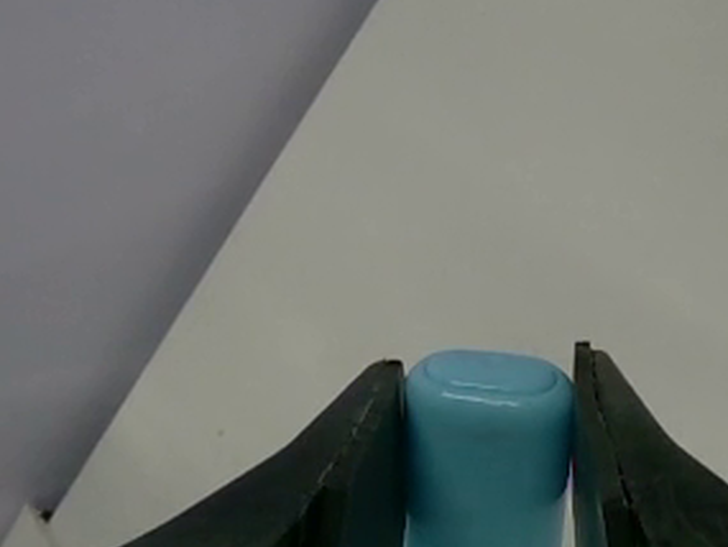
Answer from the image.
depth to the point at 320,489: 96 mm.
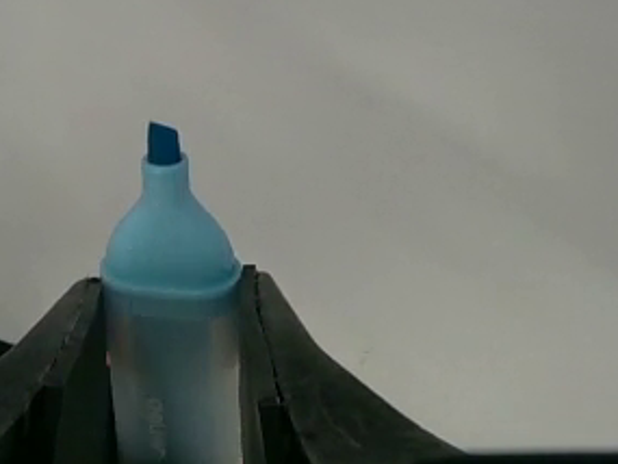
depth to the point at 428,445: 80 mm.
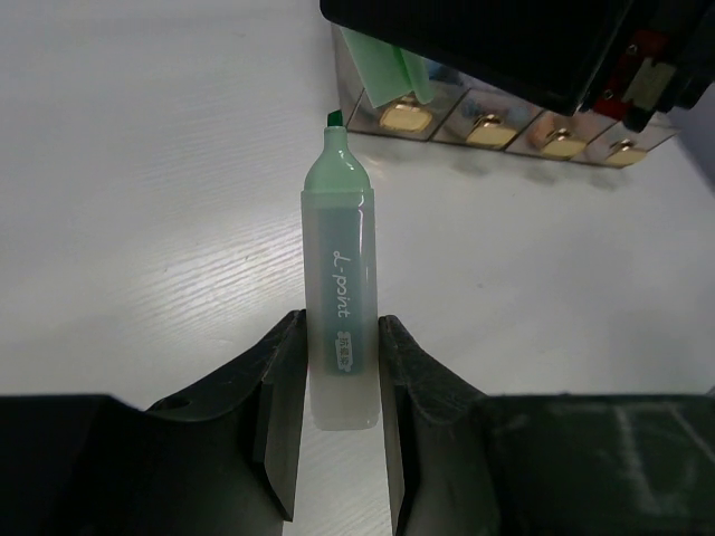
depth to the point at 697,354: 404 mm.
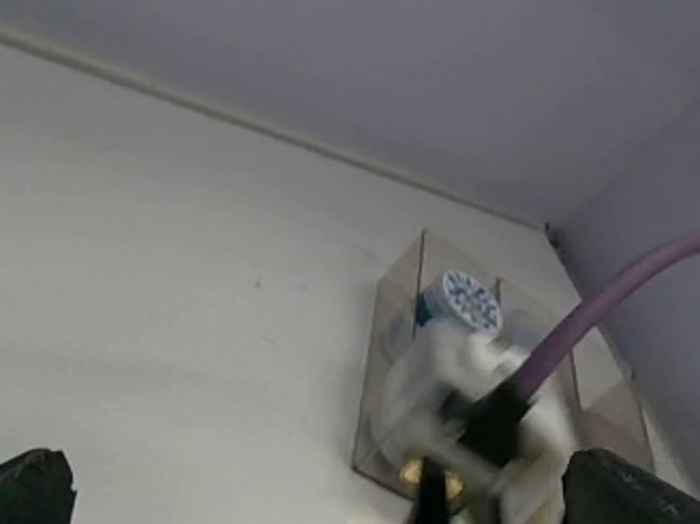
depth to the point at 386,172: 855 mm.
